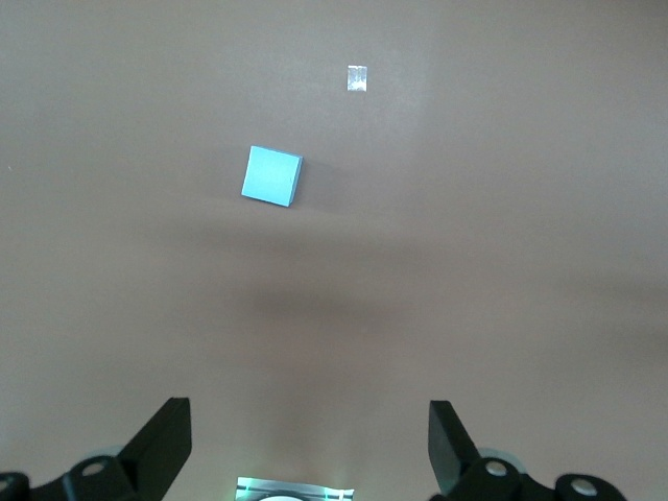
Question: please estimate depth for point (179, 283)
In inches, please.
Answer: 23.1

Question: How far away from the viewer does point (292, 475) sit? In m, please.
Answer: 0.678

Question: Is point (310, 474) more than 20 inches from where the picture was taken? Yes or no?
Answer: Yes

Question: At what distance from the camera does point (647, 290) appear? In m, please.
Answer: 0.602

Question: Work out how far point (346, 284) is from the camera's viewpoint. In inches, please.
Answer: 23.3

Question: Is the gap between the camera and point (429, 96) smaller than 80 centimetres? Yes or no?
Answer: Yes

